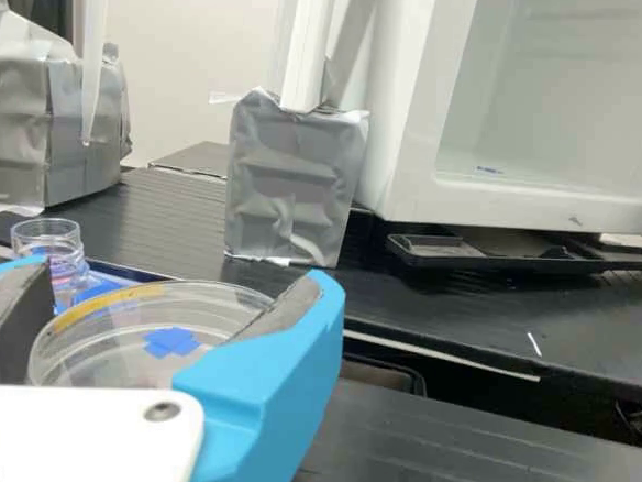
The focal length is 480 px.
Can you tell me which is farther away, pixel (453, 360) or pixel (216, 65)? Pixel (216, 65), by depth.
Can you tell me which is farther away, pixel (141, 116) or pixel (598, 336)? Pixel (141, 116), by depth.
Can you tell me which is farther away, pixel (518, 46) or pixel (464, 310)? Pixel (518, 46), by depth.
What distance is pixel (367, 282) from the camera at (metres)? Roughly 0.356 m from the viewpoint.
